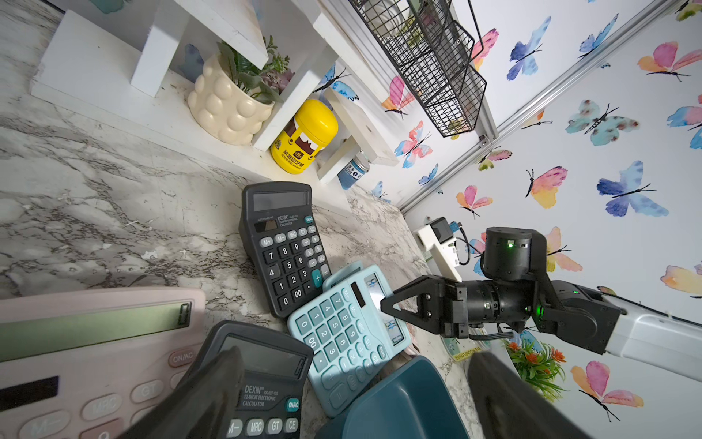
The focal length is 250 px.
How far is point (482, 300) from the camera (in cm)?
30.8
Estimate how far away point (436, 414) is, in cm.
36.5
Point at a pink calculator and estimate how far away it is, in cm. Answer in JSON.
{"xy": [98, 351], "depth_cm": 15.4}
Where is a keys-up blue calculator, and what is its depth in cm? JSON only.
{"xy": [354, 337], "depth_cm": 30.4}
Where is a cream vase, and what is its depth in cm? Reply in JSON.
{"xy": [230, 115], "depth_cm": 34.0}
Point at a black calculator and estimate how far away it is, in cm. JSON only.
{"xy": [281, 240], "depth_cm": 30.2}
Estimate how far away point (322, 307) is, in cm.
29.5
